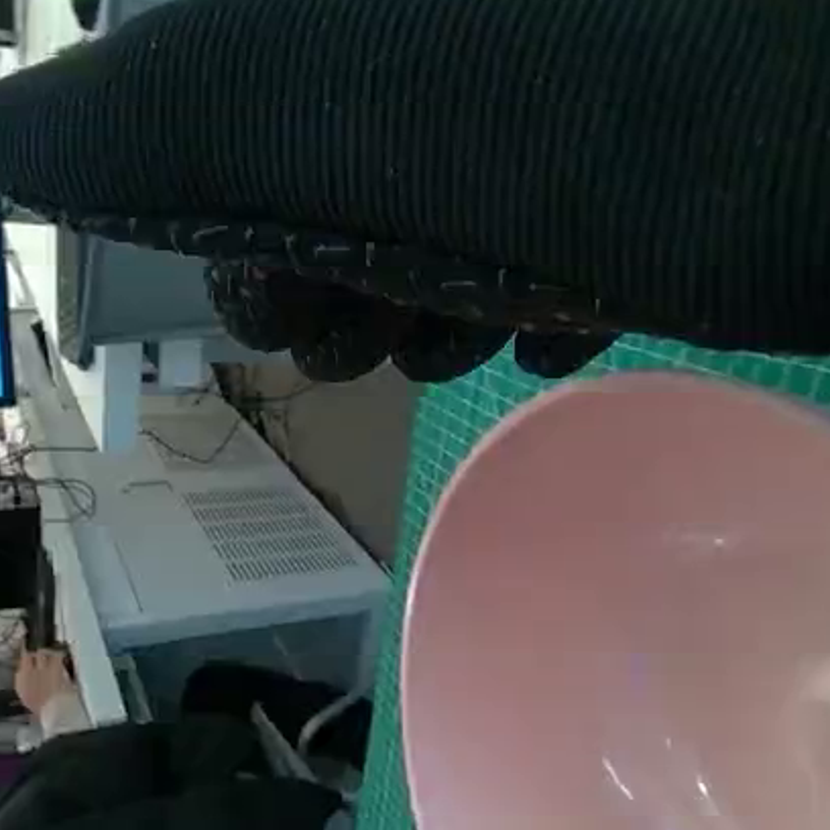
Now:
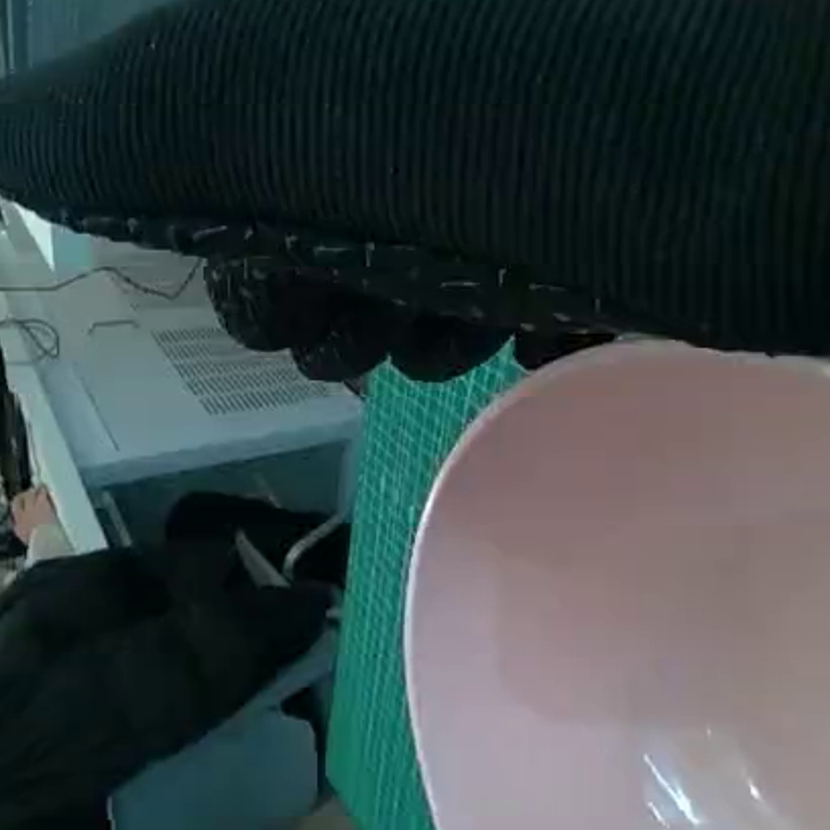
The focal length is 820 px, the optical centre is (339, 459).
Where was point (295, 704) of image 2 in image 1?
out of view
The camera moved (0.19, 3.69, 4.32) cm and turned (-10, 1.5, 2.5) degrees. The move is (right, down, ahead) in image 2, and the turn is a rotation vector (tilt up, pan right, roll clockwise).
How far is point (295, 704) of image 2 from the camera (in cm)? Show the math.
In image 1: out of view, so can't triangulate
Depth ~ 100.3 cm
